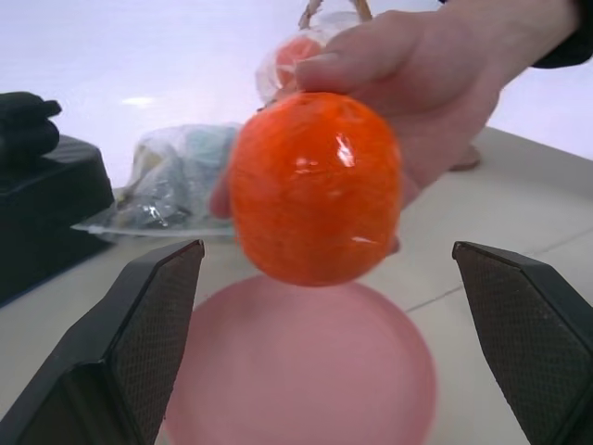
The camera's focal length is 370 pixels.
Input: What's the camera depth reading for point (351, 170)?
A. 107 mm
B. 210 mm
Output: A
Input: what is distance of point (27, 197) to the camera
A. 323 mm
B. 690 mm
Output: A
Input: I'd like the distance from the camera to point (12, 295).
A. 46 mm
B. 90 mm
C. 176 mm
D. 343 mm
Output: D
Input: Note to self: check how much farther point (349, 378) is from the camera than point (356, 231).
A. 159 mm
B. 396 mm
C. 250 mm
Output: A
